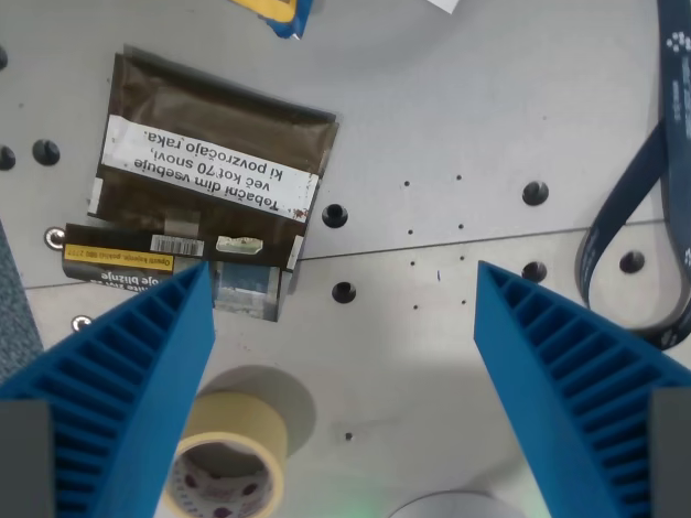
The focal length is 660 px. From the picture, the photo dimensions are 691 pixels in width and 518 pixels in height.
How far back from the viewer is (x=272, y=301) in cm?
46.4

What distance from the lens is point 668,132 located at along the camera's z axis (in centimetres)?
44.1

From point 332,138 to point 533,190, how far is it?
145 millimetres

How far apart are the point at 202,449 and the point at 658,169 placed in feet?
1.321

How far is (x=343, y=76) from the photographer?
433 mm

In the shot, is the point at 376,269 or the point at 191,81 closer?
the point at 191,81

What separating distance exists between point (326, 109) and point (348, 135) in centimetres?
2.2

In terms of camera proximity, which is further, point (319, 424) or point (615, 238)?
point (319, 424)

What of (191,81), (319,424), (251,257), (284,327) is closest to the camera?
(191,81)

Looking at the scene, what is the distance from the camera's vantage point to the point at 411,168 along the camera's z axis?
45.8 centimetres

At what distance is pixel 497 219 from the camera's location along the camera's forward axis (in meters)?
0.473

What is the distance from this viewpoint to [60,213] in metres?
0.470

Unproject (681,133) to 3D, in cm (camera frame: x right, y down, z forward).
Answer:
(21.8, -8.1, 43.8)

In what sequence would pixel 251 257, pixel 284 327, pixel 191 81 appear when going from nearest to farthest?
pixel 191 81 < pixel 251 257 < pixel 284 327

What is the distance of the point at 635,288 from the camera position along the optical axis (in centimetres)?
49.4

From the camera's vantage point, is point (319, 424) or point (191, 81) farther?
point (319, 424)

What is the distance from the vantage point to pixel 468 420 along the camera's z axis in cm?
54.0

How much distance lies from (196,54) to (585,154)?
0.869 ft

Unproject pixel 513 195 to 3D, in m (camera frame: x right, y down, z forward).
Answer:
(0.117, -0.044, 0.466)

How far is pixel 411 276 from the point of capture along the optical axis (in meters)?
0.490

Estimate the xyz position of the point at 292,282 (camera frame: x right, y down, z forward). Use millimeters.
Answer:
(-39, 18, 491)

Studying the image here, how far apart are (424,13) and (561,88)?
0.333ft

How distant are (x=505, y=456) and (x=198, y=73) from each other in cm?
38.3
